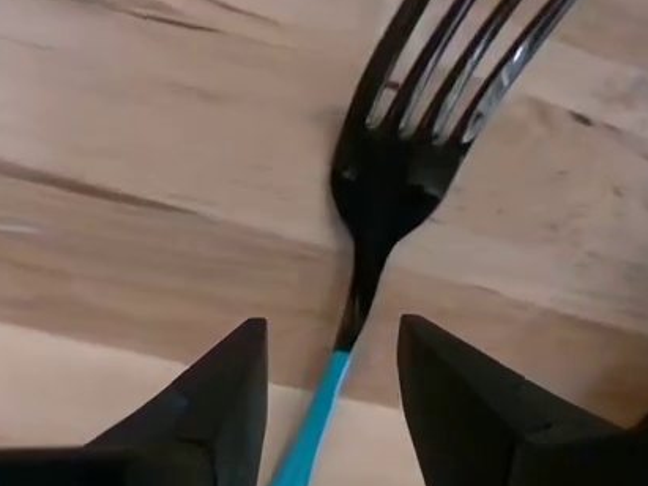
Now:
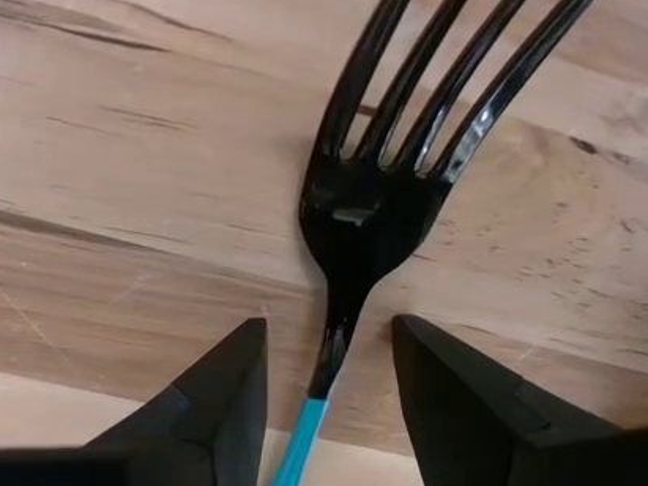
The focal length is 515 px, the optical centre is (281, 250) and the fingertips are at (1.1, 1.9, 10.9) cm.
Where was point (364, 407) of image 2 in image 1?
[385, 368]
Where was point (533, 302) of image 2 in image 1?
[536, 263]
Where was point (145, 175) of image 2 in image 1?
[193, 144]
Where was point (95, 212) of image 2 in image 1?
[143, 177]
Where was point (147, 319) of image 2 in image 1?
[183, 279]
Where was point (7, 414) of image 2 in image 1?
[46, 374]
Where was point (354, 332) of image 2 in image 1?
[376, 293]
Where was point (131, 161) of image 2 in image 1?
[182, 131]
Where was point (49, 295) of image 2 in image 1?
[95, 257]
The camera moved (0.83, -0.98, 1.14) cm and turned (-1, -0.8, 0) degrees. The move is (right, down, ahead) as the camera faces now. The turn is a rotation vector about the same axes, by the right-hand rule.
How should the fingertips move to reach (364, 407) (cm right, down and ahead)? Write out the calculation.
Same point in image 1: (385, 368)
Lens distortion: small
With the camera's turn undone = (385, 368) rotated by (1, 0.8, 0) degrees = (392, 359)
Parallax in y = 359 - 407 = -48 px
Pixels from centre = 359 - 250 = 109 px
Depth = (focal length * move down - pixels from centre * move ahead) / parallax = (515 * (-0.98) - 109 * 1.14) / (-48) = (-504.7 - 124.26) / (-48) = -628.96 / (-48) = 13.1 cm
Right of the camera = (x - centre x) * depth / focal length = (364 - 281) * 13.1 / 515 = 2.1 cm
Down from the camera = (y - centre y) * depth / focal length = (407 - 250) * 13.1 / 515 = 4.0 cm
Offset = (right, down, depth) - fingertips = (2.1, 4.0, 13.1) - (1.1, 1.9, 10.9) = (1.0, 2.1, 2.2) cm
Would closing now pinch that exact spot? no
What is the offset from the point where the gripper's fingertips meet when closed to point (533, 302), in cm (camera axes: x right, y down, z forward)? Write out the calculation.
Same point in image 1: (536, 263)
Lens distortion: small
With the camera's turn undone = (536, 263) rotated by (1, 0.8, 0) degrees = (545, 254)
Parallax in y = 254 - 302 = -48 px
Pixels from centre = 254 - 250 = 4 px
Depth = (focal length * move down - pixels from centre * move ahead) / parallax = (515 * (-0.98) - 4 * 1.14) / (-48) = (-504.7 - 4.56) / (-48) = -509.26 / (-48) = 10.6 cm
Right of the camera = (x - centre x) * depth / focal length = (533 - 281) * 10.6 / 515 = 5.2 cm
Down from the camera = (y - centre y) * depth / focal length = (302 - 250) * 10.6 / 515 = 1.1 cm
Offset = (right, down, depth) - fingertips = (5.2, 1.1, 10.6) - (1.1, 1.9, 10.9) = (4.1, -0.8, -0.3) cm
Would closing now pinch that exact spot? maybe
